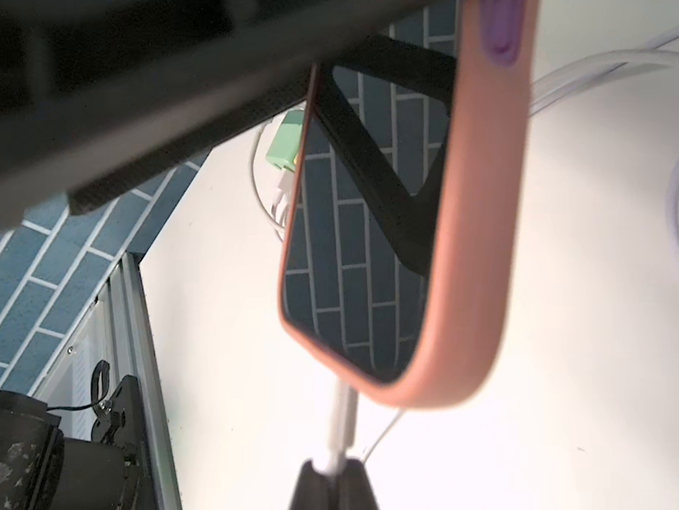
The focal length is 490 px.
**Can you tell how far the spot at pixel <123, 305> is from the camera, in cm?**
54.9 centimetres

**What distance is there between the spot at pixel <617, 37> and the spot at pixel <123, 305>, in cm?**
51.5 centimetres

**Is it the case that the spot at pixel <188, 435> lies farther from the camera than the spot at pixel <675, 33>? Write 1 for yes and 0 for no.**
1

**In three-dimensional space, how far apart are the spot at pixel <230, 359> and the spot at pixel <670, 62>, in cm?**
31.5 centimetres

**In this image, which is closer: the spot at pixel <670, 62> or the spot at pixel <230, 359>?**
the spot at pixel <670, 62>

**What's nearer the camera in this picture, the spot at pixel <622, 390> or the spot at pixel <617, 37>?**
the spot at pixel <622, 390>

